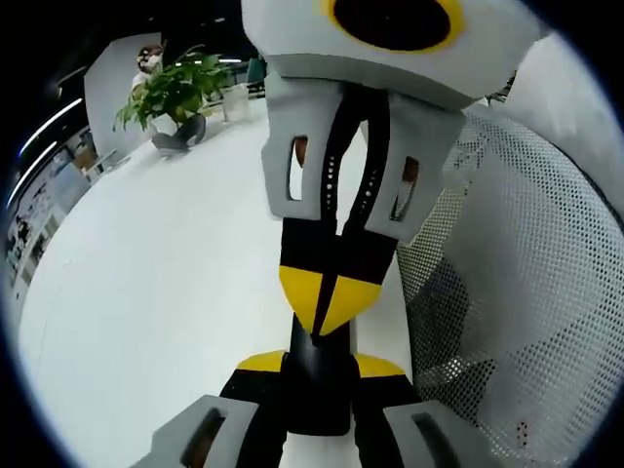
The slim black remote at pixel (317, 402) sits 9 centimeters from the camera.
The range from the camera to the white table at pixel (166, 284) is 16 centimeters.
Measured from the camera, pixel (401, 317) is 15 centimeters away.
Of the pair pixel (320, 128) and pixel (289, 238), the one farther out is pixel (289, 238).
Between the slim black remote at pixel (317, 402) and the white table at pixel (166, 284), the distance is 18 centimeters.
